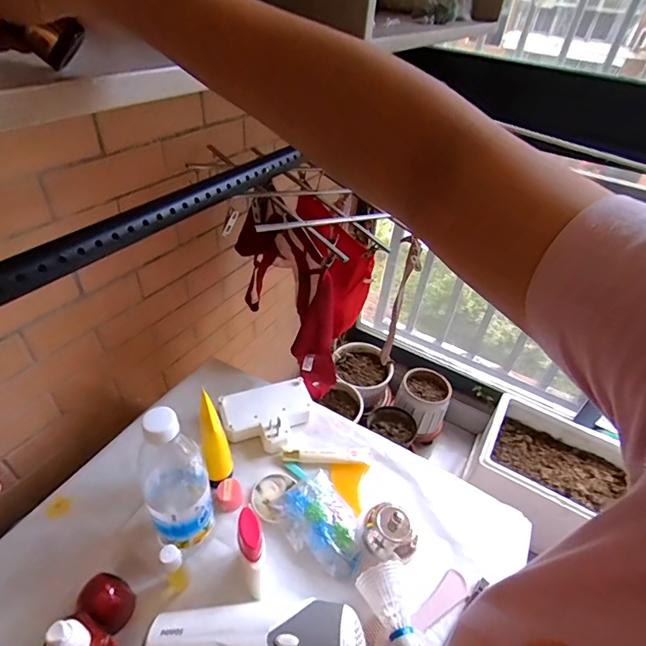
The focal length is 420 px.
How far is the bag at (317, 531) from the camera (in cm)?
51.9
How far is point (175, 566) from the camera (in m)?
0.435
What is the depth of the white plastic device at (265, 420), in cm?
62.9
